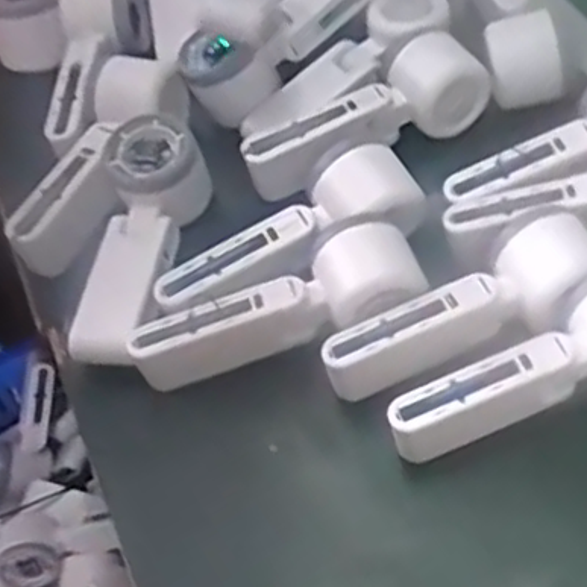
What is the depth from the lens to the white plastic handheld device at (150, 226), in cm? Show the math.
Edge pixels: (172, 118), (117, 365)
Physical size parallel to the image plane ≈ 15.6 cm
Apparent size = √((172 - 117)² + (365 - 118)²) = 253 px
Focal length ≈ 920 px
Distance from the camera = focal length · physical size / apparent size = 920 · 15.6 / 253 = 56.7 cm
